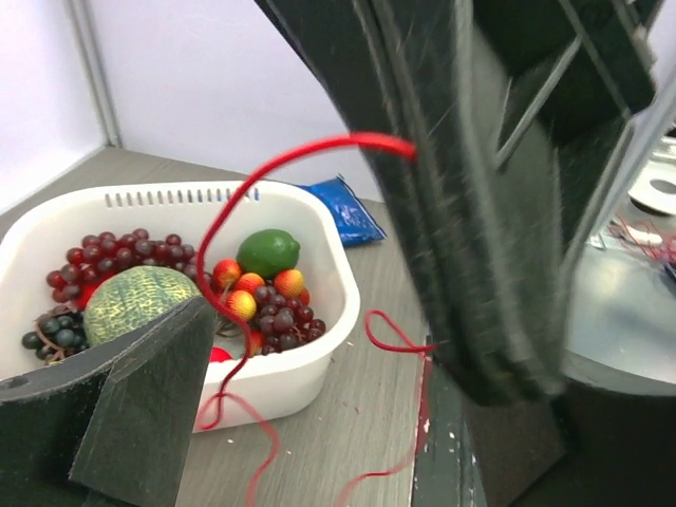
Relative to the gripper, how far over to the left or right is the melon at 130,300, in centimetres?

left by 19.7

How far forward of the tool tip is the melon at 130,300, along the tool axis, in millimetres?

141

